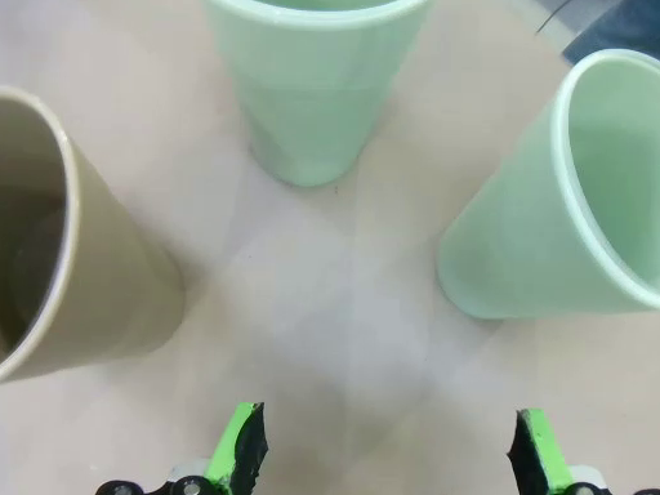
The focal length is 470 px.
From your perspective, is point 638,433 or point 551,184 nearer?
point 551,184

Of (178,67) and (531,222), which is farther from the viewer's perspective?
(178,67)

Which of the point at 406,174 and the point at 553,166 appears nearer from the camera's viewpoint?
the point at 553,166

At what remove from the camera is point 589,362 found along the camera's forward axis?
0.260m

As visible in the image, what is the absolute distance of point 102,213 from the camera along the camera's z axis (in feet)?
0.402

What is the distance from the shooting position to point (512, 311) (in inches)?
7.97

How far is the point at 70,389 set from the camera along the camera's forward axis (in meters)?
0.239

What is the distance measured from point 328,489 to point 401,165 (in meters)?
0.197

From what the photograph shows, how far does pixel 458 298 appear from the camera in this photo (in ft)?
0.819

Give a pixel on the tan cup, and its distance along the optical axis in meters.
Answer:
[36,245], 0.253 meters

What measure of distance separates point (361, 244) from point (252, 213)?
6.6cm

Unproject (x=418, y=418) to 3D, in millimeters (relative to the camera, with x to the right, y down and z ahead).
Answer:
(50, 97, 248)

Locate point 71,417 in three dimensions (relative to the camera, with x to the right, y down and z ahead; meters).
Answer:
(-0.157, 0.099, 0.235)

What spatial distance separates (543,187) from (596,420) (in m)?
0.215

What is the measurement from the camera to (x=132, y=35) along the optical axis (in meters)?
0.290

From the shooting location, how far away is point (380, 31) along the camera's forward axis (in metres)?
0.121

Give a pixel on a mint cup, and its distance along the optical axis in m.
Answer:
[313, 65], 0.135 m

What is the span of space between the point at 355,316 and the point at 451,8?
0.240 m

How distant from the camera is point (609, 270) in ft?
0.351
